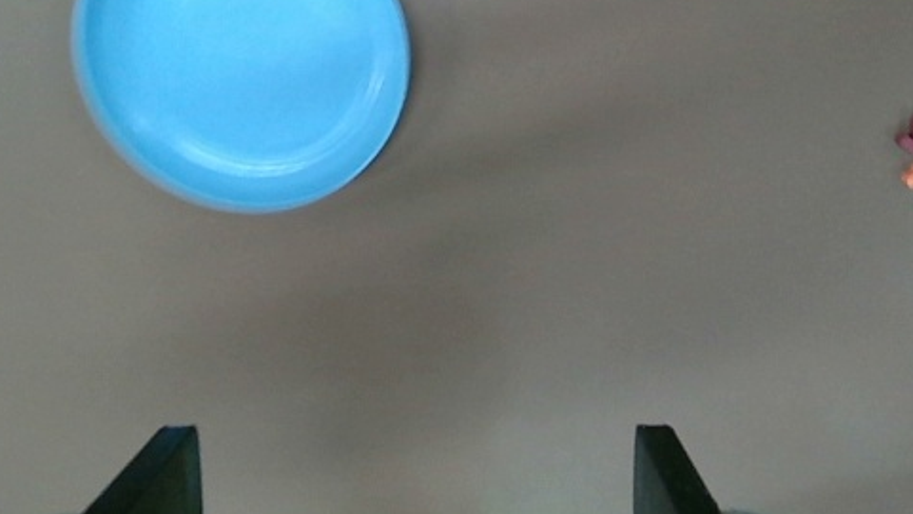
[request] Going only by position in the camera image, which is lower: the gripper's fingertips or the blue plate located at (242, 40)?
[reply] the gripper's fingertips
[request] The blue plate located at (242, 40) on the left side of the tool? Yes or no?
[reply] yes
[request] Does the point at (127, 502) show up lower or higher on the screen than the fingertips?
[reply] lower
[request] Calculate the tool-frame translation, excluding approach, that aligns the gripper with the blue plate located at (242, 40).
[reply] left by 5.1 inches, then up by 4.4 inches
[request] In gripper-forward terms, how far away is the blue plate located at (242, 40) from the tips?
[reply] approx. 12.0 inches
